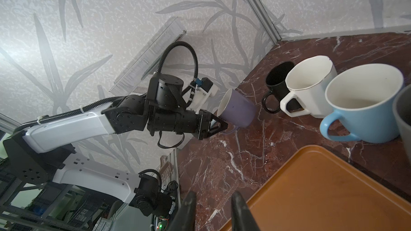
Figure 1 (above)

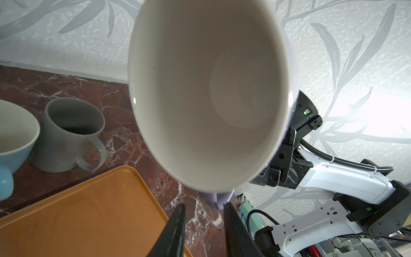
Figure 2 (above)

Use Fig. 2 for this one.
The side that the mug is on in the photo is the left.
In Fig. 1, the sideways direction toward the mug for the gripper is right.
